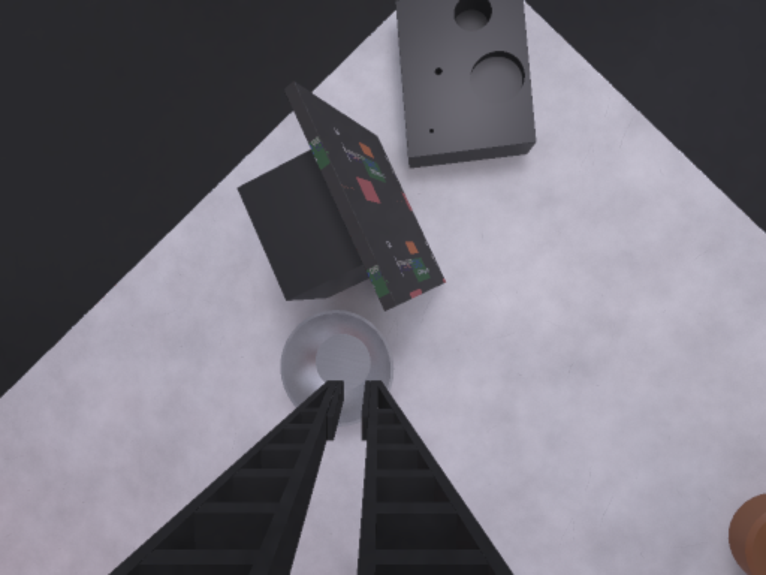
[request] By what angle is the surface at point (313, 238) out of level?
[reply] 0 deg
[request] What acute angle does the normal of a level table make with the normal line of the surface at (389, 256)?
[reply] 70 deg
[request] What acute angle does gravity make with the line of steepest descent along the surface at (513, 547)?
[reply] 90 deg
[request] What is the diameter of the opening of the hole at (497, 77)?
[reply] 5.1 cm
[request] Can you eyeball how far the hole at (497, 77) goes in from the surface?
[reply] 0.8 cm
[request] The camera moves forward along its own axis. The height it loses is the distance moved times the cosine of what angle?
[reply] 7 deg
